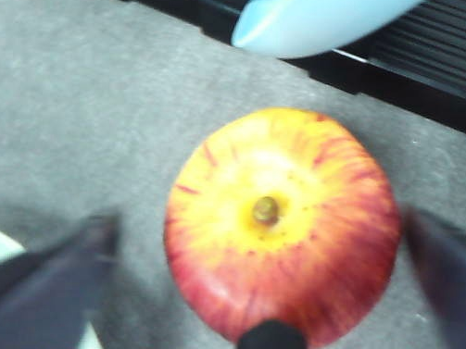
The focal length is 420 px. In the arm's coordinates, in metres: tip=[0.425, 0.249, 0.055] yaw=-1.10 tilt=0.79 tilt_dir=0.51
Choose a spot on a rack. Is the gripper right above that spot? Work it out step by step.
Rack: pixel (461, 60)
Spot straight below the gripper: (264, 213)
Error right in the picture ~ 0.085 m
Error up in the picture ~ 0.072 m
Picture right, in the arm's axes = (cos(yaw), sin(yaw)) = (cos(-1.10), sin(-1.10)) = (0.454, -0.891)
Picture up, in the arm's axes = (-sin(yaw), cos(yaw)) = (0.891, 0.454)
Move = error right * picture right + error up * picture up = 0.085 * (0.454, -0.891) + 0.072 * (0.891, 0.454) = (0.103, -0.043) m
Target = tip + move = (0.425, 0.249) + (0.103, -0.043) = (0.528, 0.206) m
Distance to move = sqrt(0.103**2 + (-0.043)**2) = 0.112 m
Lined up (within 0.02 m)? 0.112 >= 0.02, so no
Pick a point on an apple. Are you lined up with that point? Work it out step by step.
Apple: pixel (281, 223)
Spot straight below the gripper: (264, 213)
Error right in the picture ~ 0.006 m
Error up in the picture ~ -0.009 m
Picture right, in the arm's axes = (cos(yaw), sin(yaw)) = (cos(-1.10), sin(-1.10)) = (0.454, -0.891)
Picture up, in the arm's axes = (-sin(yaw), cos(yaw)) = (0.891, 0.454)
Move = error right * picture right + error up * picture up = 0.006 * (0.454, -0.891) + (-0.009) * (0.891, 0.454) = (-0.005, -0.009) m
Target = tip + move = (0.425, 0.249) + (-0.005, -0.009) = (0.420, 0.240) m
Distance to move = sqrt((-0.005)**2 + (-0.009)**2) = 0.010 m
Lined up (within 0.02 m)? 0.010 < 0.02, so yes
